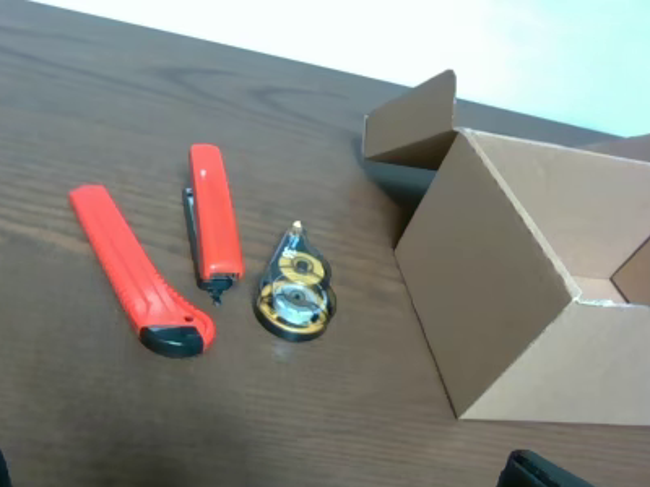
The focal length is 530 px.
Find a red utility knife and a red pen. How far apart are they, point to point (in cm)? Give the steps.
Red utility knife: pixel (140, 289), depth ≈ 27.8 cm
Red pen: pixel (210, 236), depth ≈ 29.4 cm
Offset across the image ≈ 4.6 cm
Depth offset = 29.4 - 27.8 = 1.6 cm
Distance = √(offset across the image² + depth offset²) = √(4.6² + 1.6²) = 4.9 cm
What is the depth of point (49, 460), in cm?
22.3
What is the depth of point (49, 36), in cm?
48.3
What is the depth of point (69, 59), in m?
0.463
